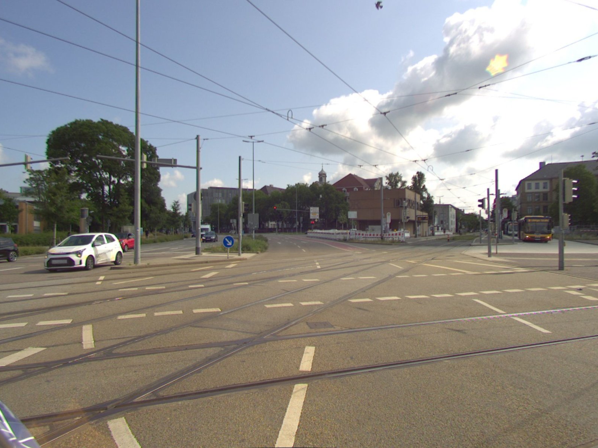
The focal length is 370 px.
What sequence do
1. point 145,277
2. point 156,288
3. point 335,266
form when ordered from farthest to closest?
1. point 335,266
2. point 145,277
3. point 156,288

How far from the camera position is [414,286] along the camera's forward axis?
10.2m

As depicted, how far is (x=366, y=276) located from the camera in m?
12.3

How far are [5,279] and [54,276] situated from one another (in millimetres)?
1330

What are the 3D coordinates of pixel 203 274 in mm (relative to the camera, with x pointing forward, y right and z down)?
(12894, -3337, 1703)

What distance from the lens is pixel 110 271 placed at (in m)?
14.1

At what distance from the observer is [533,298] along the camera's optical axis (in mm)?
8373

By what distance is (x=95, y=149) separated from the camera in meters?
58.6

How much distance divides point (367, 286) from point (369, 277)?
231 centimetres

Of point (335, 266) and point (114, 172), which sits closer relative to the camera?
point (335, 266)

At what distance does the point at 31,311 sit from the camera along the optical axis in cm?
666

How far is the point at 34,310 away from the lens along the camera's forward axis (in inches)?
262

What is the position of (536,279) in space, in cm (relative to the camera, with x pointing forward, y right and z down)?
(1178, 739, 167)

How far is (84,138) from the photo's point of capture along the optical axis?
57.8 meters

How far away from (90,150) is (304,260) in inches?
2043

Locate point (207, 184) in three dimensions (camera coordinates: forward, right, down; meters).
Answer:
(22.09, -5.41, -2.27)

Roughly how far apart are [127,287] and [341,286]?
5610 millimetres

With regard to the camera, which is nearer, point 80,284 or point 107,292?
point 107,292

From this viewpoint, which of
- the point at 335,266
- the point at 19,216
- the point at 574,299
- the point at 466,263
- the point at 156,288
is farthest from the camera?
the point at 19,216

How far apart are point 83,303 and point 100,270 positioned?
8.13m

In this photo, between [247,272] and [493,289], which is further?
[247,272]

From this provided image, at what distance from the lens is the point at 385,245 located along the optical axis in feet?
127

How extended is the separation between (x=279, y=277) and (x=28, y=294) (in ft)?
22.5
